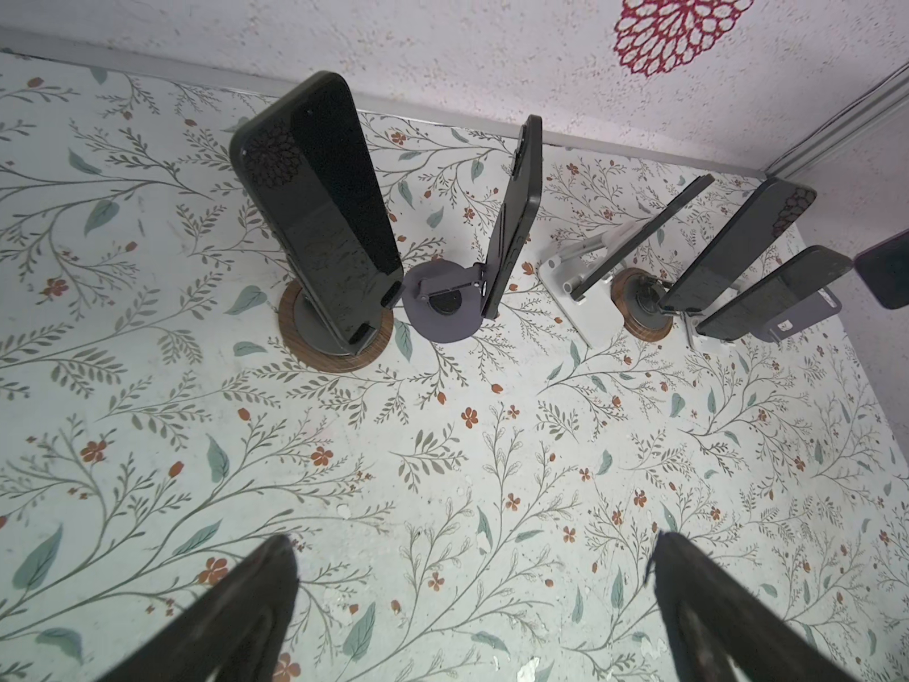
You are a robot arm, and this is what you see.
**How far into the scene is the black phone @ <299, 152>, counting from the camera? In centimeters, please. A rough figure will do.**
18 centimeters

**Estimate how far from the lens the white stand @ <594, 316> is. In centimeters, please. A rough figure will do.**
44 centimeters

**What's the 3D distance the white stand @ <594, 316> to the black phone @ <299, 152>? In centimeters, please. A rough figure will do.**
34 centimeters

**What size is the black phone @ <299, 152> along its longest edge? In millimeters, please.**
150 millimeters

